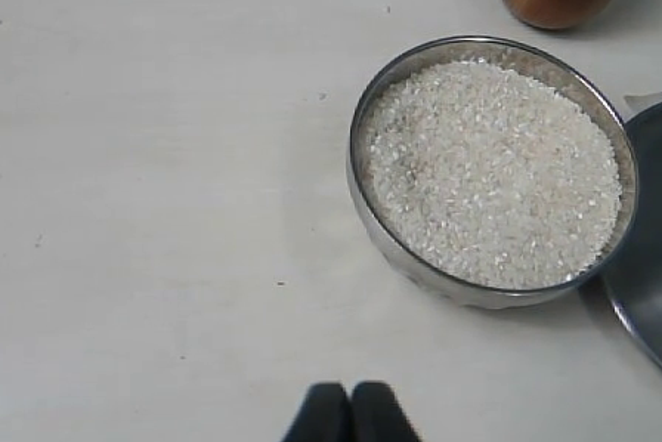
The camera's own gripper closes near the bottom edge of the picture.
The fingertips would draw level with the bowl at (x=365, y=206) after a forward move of 20.2 cm.
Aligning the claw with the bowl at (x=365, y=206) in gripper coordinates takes 0.9 cm to the right and 2.3 cm down.
